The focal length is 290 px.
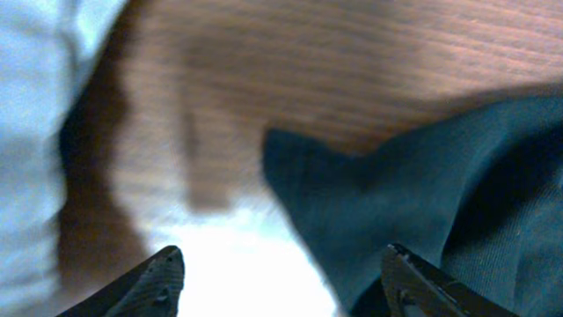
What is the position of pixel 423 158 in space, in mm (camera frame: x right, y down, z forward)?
(67, 0, 136)

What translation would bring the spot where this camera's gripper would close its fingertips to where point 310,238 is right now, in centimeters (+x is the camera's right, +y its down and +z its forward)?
(1.4, 0.5, 4.5)

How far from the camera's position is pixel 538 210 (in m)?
0.137

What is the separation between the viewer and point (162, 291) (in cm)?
8.2

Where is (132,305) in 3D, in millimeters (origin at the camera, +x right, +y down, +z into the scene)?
(-36, 35, 67)

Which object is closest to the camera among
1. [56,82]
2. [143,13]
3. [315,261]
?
[56,82]

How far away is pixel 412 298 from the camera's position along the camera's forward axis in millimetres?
76

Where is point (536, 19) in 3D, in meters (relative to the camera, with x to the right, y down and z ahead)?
(0.118, -0.065, 0.132)

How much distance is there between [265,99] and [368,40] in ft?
0.175

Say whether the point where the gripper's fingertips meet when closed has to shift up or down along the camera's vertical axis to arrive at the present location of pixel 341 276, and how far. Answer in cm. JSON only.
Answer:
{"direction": "down", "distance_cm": 2.5}

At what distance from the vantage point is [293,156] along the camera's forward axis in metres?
0.134

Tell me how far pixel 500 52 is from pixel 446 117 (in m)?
0.039

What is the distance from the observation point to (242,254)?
14.0 centimetres

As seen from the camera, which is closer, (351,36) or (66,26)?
(66,26)

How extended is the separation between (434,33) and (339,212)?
0.308ft

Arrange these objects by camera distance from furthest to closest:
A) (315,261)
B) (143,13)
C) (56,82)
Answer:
1. (315,261)
2. (143,13)
3. (56,82)

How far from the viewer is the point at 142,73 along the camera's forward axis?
123 mm

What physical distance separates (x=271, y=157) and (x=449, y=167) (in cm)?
8.5

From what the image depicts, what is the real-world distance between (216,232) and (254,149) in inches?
1.75

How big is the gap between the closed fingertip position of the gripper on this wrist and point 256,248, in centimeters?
4.7

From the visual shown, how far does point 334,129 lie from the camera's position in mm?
134

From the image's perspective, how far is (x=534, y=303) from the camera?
15.2cm

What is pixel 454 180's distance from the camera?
0.137 meters

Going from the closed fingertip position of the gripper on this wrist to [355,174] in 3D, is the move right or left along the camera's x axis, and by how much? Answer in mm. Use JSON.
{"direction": "right", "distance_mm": 35}

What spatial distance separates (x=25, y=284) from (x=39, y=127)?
0.167ft

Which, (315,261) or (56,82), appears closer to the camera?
(56,82)
